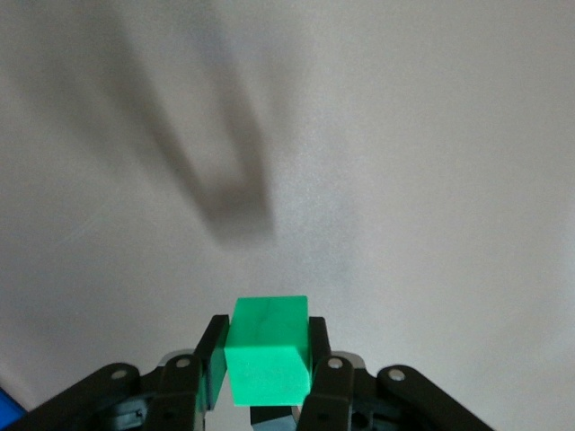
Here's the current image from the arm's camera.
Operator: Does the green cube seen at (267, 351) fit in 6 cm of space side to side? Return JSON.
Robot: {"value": true}
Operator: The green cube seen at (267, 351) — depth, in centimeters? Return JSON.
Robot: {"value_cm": 13.0}
